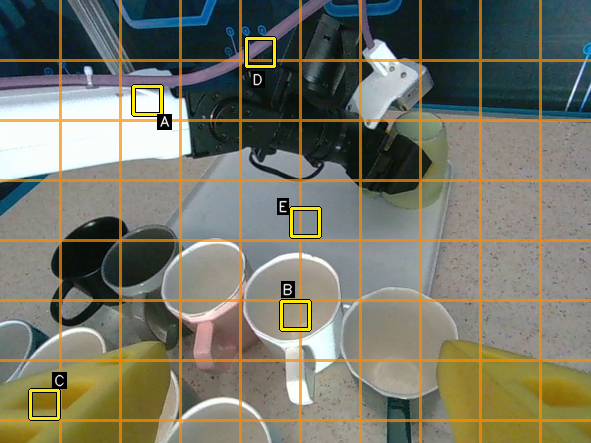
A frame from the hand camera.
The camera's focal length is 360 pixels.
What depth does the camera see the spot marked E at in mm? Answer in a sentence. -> The estimated depth of the spot marked E from the camera is 498 mm.
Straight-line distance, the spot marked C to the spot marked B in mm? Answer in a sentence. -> The direct distance between the spot marked C and the spot marked B works out to 322 mm.
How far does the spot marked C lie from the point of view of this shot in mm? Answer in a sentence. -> From the lens, the spot marked C is about 69 mm away.
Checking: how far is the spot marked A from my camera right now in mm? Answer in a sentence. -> The spot marked A lies at roughly 255 mm from the camera.
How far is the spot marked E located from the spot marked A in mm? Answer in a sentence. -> The actual distance between the spot marked E and the spot marked A is close to 283 mm.
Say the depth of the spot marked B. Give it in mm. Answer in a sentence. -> The distance from the camera to the spot marked B is 382 mm.
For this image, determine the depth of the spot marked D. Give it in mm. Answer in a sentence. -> The distance from the camera to the spot marked D comes out to 281 mm.
